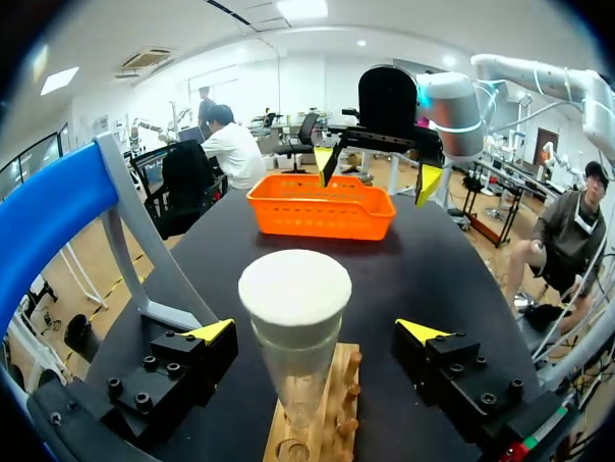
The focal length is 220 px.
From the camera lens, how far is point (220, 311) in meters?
0.287

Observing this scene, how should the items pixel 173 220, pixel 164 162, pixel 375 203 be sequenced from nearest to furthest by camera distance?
pixel 375 203
pixel 164 162
pixel 173 220

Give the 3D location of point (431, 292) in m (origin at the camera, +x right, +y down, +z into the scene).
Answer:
(0.203, 0.098, 0.303)

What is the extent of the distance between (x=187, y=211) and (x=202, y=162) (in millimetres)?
287

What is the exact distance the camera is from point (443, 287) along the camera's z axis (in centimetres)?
31.1

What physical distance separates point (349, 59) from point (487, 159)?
362.9 cm

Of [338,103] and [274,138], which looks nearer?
[274,138]

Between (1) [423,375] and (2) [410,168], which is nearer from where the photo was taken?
(1) [423,375]

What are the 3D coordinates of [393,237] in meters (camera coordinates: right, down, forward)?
(0.186, 0.012, 0.442)

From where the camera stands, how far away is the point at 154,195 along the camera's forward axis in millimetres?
1064

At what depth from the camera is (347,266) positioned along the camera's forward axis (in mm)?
366

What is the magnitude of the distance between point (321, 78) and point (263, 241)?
5032mm

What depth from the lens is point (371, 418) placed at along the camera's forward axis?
15.4 cm

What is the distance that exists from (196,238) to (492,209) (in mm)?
3666

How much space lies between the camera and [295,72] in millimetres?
4009

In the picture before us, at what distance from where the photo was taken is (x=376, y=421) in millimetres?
150

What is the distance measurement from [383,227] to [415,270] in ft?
0.346

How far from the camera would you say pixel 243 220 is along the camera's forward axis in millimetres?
511

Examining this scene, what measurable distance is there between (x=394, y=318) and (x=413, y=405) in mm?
130

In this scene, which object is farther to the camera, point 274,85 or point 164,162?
point 274,85

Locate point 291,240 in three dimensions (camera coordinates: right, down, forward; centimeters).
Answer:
(-3.2, 1.9, 43.7)

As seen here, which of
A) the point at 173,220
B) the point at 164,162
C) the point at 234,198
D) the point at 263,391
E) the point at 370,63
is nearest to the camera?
the point at 263,391

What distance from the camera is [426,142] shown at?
208mm
